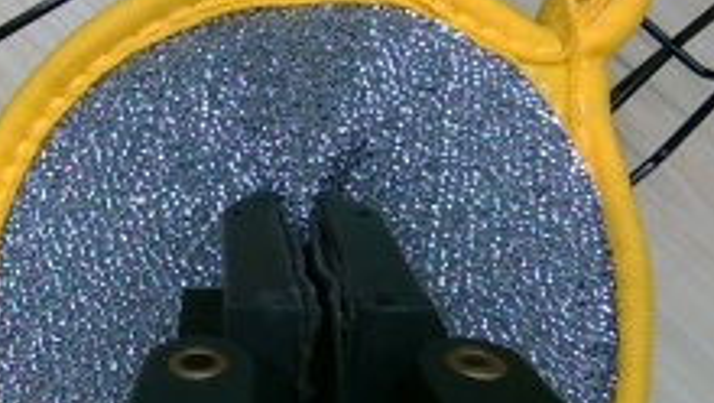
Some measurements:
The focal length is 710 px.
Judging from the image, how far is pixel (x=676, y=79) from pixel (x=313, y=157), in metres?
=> 0.223 m
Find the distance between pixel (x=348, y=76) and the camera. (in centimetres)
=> 12.0 cm
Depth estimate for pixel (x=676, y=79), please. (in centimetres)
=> 29.6 cm
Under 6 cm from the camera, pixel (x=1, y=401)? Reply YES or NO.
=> NO
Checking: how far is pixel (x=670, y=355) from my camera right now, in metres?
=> 0.252 m
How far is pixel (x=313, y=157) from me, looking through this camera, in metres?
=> 0.118 m
